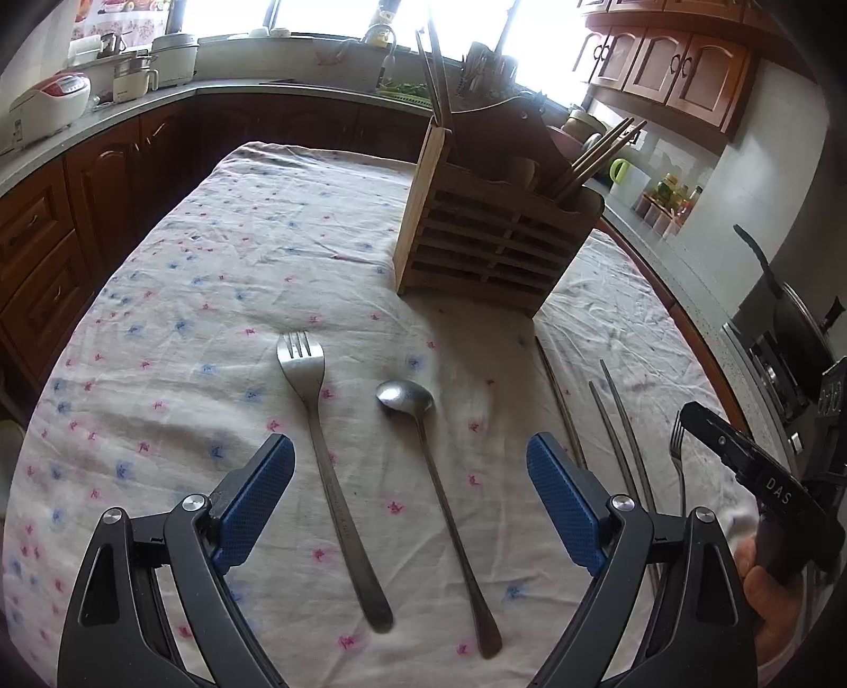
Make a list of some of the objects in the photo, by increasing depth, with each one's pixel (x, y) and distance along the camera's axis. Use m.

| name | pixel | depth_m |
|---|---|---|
| chopstick | [441, 84] | 0.186 |
| metal fork | [301, 358] | 0.186 |
| metal spoon | [408, 397] | 0.197 |
| wooden utensil holder | [461, 233] | 0.231 |
| metal fork | [677, 433] | 0.250 |
| green mug | [619, 168] | 0.868 |
| seasoning bottle | [665, 189] | 0.888 |

